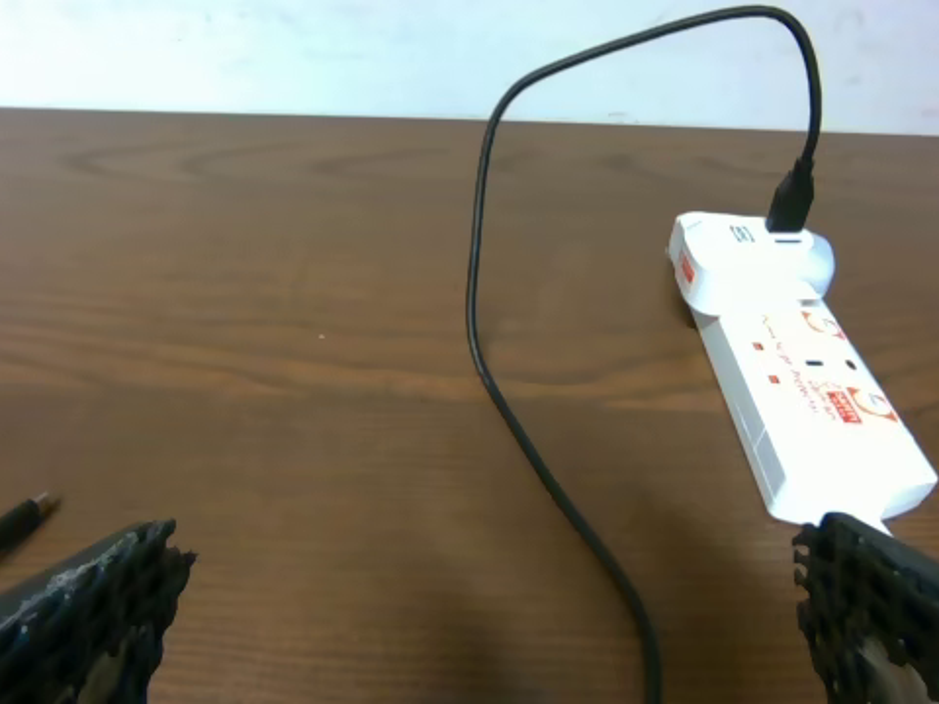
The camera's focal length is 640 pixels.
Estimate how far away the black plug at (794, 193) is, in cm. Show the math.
Physical size ≈ 3.4 cm
Edge pixels: (783, 231), (805, 158)
Size in the image = √((805 − 783)² + (231 − 158)²) = 76 px
Distance from the camera = focal length × physical size / size in the image = 640 × 3.4 / 76 = 28.6 cm
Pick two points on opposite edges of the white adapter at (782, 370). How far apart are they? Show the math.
Physical size ≈ 5.5 cm
Edge pixels: (726, 396), (847, 341)
Size in the image = √((847 − 726)² + (396 − 341)²) = 133 px
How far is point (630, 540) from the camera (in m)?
0.241
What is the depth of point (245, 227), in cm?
42.1
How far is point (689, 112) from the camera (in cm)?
55.8
